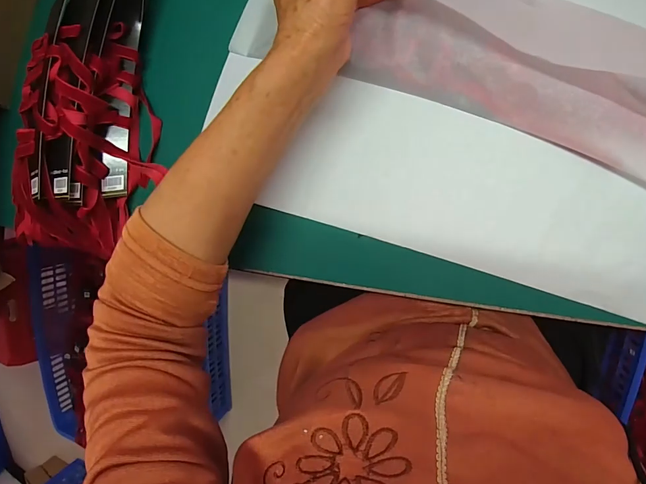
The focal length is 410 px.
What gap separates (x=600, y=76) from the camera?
229mm

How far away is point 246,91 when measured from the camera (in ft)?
0.714

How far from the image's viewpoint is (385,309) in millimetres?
384

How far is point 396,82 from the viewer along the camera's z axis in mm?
271

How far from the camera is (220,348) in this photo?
47.19 inches

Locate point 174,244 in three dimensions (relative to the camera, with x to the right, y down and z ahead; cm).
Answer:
(-8.5, 0.0, 21.9)

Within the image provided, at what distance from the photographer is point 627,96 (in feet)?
0.750

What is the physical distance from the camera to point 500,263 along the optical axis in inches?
10.57

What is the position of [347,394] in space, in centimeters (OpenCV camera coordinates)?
(1.1, 8.2, 20.9)

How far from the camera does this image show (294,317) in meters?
0.523

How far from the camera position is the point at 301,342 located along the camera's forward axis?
399mm
